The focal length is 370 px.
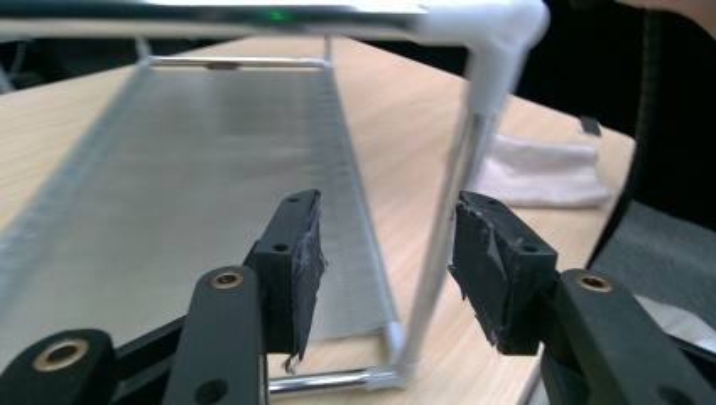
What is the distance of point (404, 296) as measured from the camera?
256 millimetres

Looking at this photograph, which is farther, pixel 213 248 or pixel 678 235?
pixel 678 235

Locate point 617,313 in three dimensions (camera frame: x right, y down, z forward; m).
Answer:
(0.043, 0.018, 0.061)

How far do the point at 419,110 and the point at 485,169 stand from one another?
152 mm

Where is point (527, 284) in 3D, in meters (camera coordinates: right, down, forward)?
(0.035, 0.017, 0.076)

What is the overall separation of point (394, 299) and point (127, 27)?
0.714 feet

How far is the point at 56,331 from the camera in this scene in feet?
0.719

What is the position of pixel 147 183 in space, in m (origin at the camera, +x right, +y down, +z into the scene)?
(-0.189, -0.018, 0.328)

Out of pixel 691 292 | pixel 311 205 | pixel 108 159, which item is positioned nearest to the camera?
pixel 311 205

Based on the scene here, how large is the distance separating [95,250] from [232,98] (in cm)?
25.7

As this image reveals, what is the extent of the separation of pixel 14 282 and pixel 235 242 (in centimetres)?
14.3

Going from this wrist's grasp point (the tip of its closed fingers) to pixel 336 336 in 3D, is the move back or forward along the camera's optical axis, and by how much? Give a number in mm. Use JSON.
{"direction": "forward", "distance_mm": 116}

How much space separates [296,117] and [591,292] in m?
0.403

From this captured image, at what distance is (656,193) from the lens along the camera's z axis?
91.5 cm

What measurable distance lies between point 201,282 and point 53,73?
4.071 feet

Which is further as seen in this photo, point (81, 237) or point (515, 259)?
point (81, 237)

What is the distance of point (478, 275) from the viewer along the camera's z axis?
0.091 metres

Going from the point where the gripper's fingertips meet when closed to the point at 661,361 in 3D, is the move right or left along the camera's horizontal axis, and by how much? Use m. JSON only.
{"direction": "right", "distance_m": 0.033}

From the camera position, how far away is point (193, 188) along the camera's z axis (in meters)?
0.326

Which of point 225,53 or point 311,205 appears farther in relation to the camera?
point 225,53

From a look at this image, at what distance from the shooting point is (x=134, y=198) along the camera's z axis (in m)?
0.312

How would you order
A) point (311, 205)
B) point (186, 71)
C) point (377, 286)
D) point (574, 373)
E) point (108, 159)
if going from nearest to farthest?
point (574, 373), point (311, 205), point (377, 286), point (108, 159), point (186, 71)

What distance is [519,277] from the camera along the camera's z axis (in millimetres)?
75

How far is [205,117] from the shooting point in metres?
0.420

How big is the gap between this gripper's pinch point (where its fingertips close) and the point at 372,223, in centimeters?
19.4

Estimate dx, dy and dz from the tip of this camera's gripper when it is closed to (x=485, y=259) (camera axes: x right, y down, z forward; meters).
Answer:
(0.021, 0.006, -0.026)

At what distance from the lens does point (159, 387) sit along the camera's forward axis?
2.39 inches
